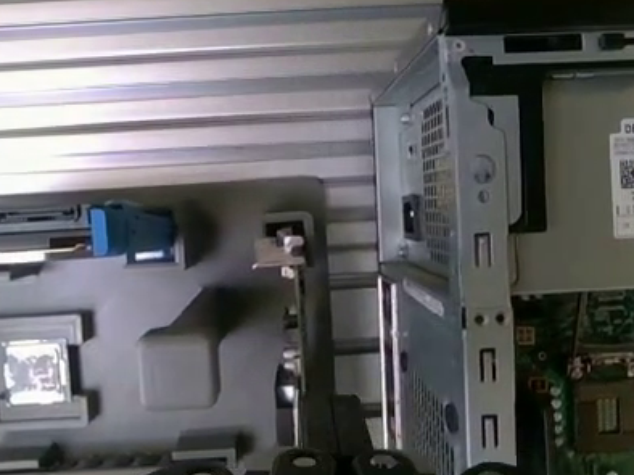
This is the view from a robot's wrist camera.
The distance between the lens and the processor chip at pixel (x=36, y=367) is 35.9 centimeters.
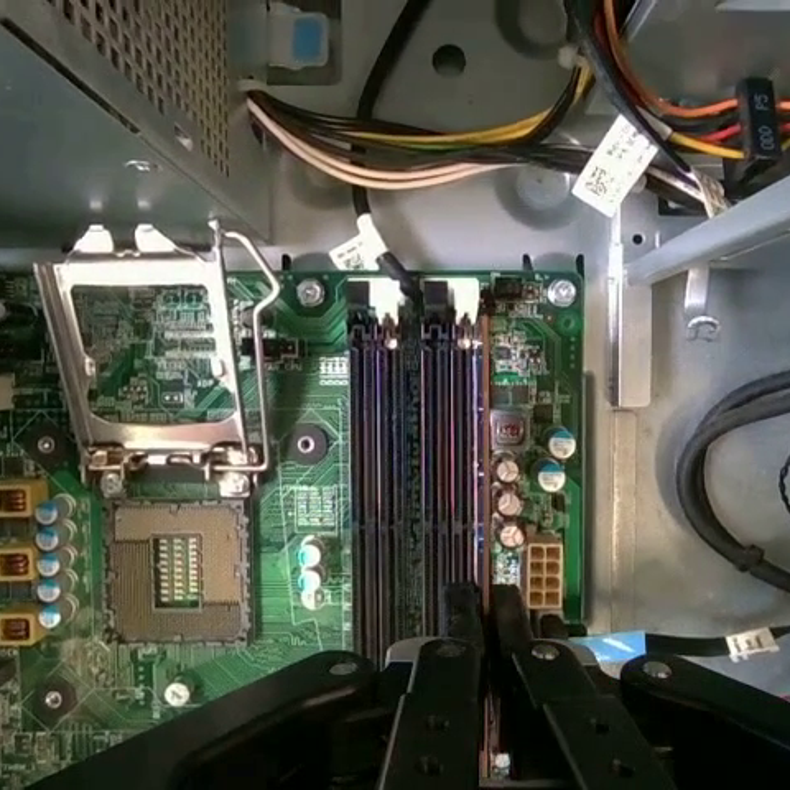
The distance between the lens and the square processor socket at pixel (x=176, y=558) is 18.8 centimeters.
